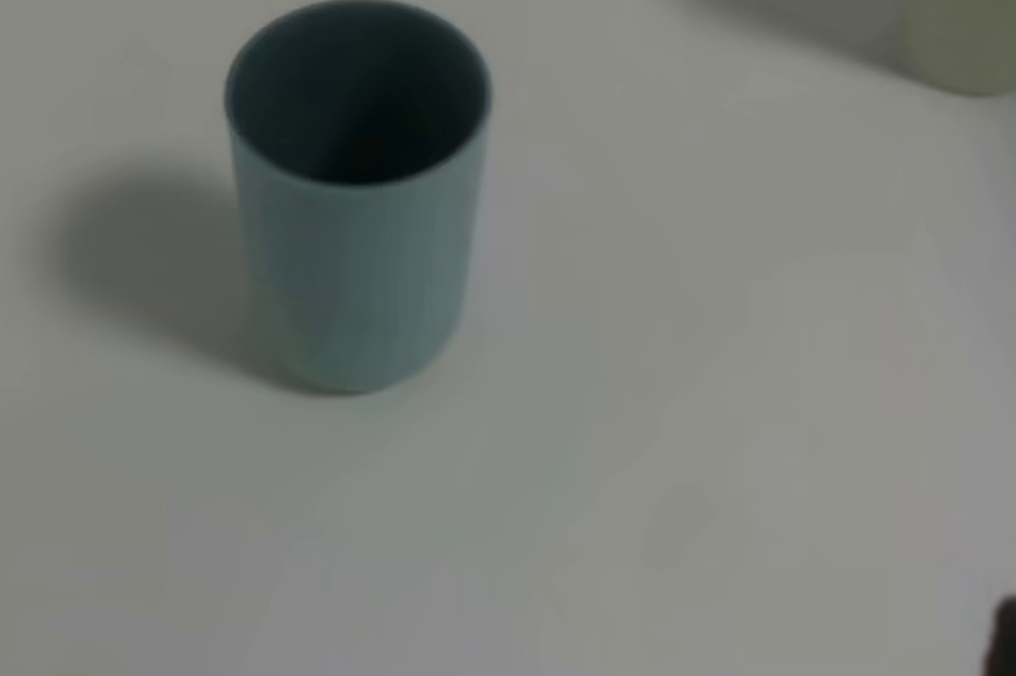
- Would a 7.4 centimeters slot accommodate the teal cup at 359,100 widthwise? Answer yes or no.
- yes
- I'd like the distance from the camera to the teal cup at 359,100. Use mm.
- The teal cup at 359,100 sits about 352 millimeters away.
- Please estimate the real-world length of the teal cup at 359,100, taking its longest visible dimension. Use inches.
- It measures roughly 4.2 inches.
